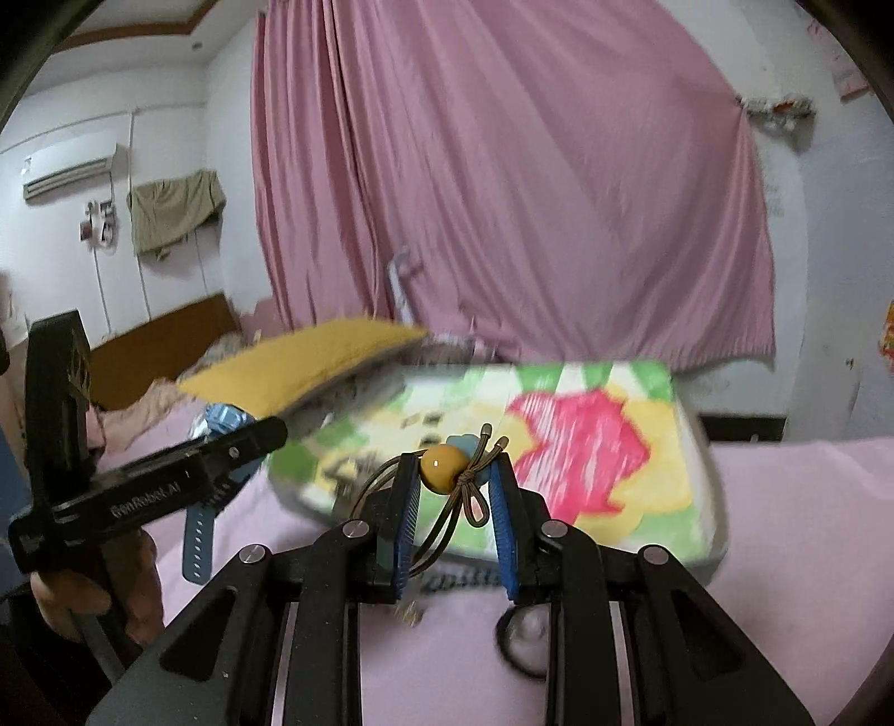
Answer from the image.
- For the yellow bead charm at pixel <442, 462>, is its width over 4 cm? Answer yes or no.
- No.
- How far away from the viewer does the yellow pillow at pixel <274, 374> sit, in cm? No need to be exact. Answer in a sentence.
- The yellow pillow at pixel <274, 374> is at a depth of 63 cm.
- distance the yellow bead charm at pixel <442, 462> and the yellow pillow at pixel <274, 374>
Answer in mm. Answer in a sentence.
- The segment joining the yellow bead charm at pixel <442, 462> and the yellow pillow at pixel <274, 374> has a length of 623 mm.
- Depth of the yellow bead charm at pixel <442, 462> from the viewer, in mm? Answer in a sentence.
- The z-distance from the camera to the yellow bead charm at pixel <442, 462> is 112 mm.
